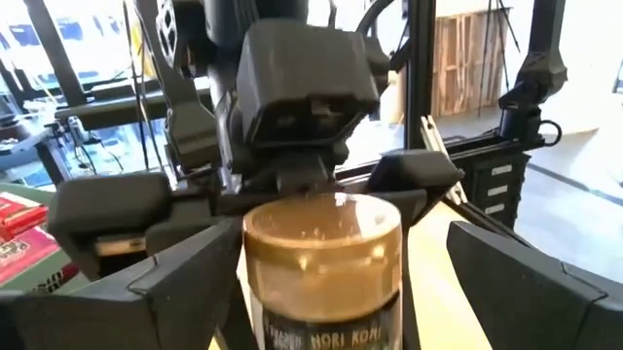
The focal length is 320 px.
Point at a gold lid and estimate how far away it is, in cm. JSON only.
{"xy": [323, 238], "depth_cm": 9.1}
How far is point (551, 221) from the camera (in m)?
1.69
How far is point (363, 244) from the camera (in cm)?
9.0
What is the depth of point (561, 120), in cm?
268.8
